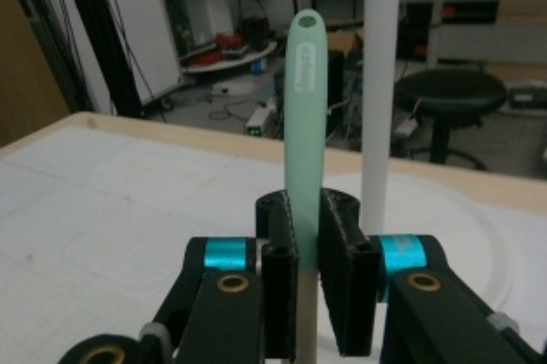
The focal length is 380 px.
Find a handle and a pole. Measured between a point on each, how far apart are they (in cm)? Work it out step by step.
Handle: at (305, 105), depth ≈ 11.0 cm
Pole: at (378, 105), depth ≈ 25.6 cm
Offset across the image ≈ 7.7 cm
Depth offset = 25.6 − 11.0 = 14.6 cm
Straight-line distance = √(offset across the image² + depth offset²) = √(7.7² + 14.6²) = 16.5 cm
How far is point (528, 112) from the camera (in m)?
1.803
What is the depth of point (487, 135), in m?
1.704
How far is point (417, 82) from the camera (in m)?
1.140
